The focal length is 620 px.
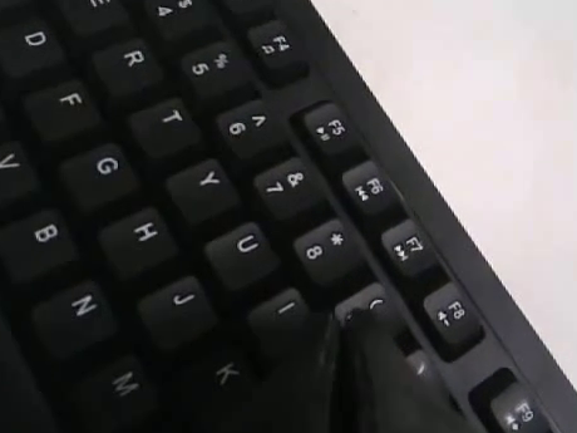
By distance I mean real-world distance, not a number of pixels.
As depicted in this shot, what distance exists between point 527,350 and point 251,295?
7.2cm

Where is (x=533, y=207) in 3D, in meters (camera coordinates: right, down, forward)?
(0.081, -0.003, 0.200)

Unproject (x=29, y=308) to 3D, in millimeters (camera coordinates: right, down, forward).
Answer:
(-56, 20, 139)

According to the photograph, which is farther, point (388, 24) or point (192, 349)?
point (388, 24)

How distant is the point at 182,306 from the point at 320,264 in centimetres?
3.4

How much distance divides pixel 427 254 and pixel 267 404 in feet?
0.288

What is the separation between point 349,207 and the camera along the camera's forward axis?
0.160 metres

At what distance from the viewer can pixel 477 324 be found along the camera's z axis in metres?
0.154

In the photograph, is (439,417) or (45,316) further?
(45,316)

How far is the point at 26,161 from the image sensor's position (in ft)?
0.490

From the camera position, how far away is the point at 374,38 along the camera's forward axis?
211 mm

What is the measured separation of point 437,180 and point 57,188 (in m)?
0.112

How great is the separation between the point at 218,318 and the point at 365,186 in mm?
51

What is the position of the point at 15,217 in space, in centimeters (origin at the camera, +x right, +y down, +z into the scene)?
(-6.1, 0.0, 14.5)

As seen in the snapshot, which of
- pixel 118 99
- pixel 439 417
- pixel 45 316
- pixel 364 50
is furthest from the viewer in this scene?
pixel 364 50

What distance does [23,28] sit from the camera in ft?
0.527

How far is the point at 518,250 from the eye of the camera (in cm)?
19.3

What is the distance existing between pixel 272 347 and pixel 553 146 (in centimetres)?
13.0

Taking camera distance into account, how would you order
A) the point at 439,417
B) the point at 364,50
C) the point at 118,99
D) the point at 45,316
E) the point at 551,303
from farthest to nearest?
the point at 364,50
the point at 551,303
the point at 118,99
the point at 45,316
the point at 439,417

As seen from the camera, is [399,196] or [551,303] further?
[551,303]

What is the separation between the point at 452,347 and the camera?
0.493 feet

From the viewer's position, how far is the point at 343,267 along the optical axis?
0.153 metres

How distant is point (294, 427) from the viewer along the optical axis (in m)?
0.074
